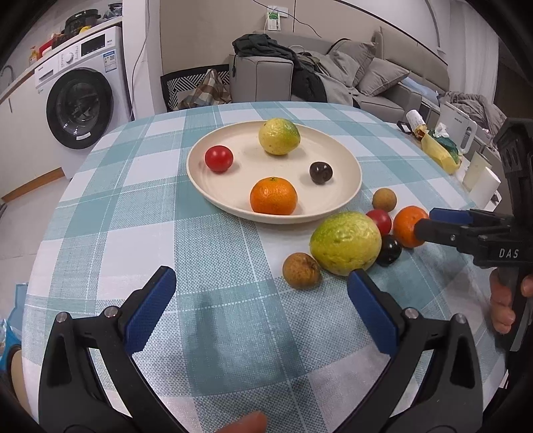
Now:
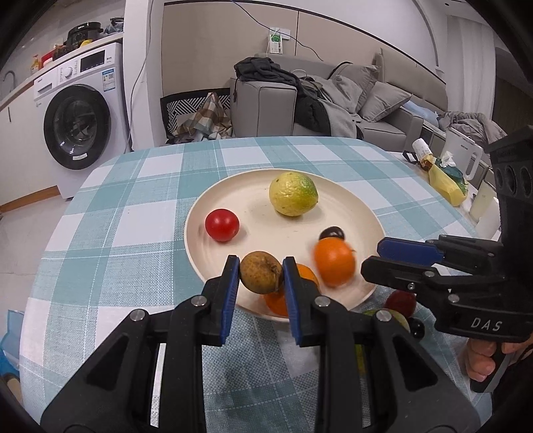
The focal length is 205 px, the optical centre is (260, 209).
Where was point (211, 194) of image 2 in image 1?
[209, 139]
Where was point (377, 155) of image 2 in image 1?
[366, 118]
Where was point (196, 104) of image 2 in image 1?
[195, 80]
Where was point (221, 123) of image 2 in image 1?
[221, 98]
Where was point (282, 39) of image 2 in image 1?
[280, 17]
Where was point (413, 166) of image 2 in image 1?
[407, 136]
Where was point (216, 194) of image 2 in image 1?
[213, 139]
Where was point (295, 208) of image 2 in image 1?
[280, 145]
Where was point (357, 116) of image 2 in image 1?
[354, 89]
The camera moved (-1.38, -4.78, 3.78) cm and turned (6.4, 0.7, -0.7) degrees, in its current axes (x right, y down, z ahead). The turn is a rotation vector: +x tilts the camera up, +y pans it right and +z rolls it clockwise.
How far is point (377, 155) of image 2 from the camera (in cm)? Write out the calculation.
Same point in image 1: (366, 118)
Lens distortion: too large to triangulate
Estimated depth ≈ 42.6 cm
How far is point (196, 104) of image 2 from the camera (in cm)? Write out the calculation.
Same point in image 1: (195, 80)
Lens distortion: too large to triangulate
Estimated depth ≈ 136.4 cm
